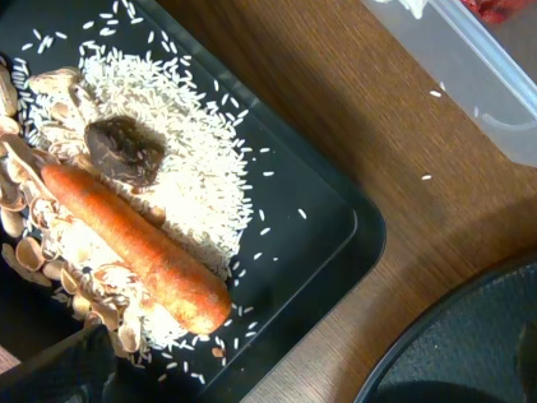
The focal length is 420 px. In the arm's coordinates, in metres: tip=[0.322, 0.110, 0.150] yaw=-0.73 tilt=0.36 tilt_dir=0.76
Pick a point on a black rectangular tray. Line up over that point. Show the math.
Black rectangular tray: pixel (322, 249)
Where the gripper would land: (310, 230)
Error right in the image ≈ 0.007 m
Error up in the image ≈ -0.011 m
Image right, in the arm's axes = (cos(yaw), sin(yaw)) = (cos(-0.73), sin(-0.73)) = (0.745, -0.667)
Image up, in the arm's axes = (-sin(yaw), cos(yaw)) = (0.667, 0.745)
Move = error right × image right + error up × image up = 0.007 × (0.745, -0.667) + (-0.011) × (0.667, 0.745) = (-0.002, -0.013) m
Target = tip + move = (0.322, 0.110) + (-0.002, -0.013) = (0.320, 0.097) m
Length of the move = √((-0.002)² + (-0.013)²) = 0.013 m
Lined up before the move (within 0.02 m)? 0.013 < 0.02, so yes
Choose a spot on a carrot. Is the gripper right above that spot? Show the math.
Carrot: pixel (185, 287)
Where the gripper would land: (310, 230)
Error right in the image ≈ -0.067 m
Error up in the image ≈ -0.026 m
Image right, in the arm's axes = (cos(yaw), sin(yaw)) = (cos(-0.73), sin(-0.73)) = (0.745, -0.667)
Image up, in the arm's axes = (-sin(yaw), cos(yaw)) = (0.667, 0.745)
Move = error right × image right + error up × image up = -0.067 × (0.745, -0.667) + (-0.026) × (0.667, 0.745) = (-0.067, 0.025) m
Target = tip + move = (0.322, 0.110) + (-0.067, 0.025) = (0.255, 0.135) m
Length of the move = √((-0.067)² + 0.025²) = 0.072 m
Lined up (within 0.02 m)? 0.072 ≥ 0.02, so no
